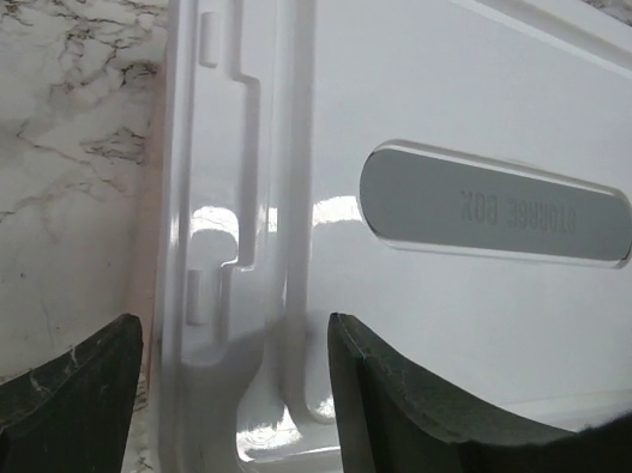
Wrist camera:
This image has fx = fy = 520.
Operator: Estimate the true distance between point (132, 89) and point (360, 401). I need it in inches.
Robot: Roughly 10 in.
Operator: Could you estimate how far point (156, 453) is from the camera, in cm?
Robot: It's 14 cm away.
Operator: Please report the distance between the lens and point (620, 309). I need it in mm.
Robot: Its depth is about 260 mm.
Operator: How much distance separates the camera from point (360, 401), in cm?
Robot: 11 cm or so.
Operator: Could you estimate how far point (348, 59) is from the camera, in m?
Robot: I'd estimate 0.18 m.
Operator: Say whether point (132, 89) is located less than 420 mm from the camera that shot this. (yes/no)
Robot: Yes.
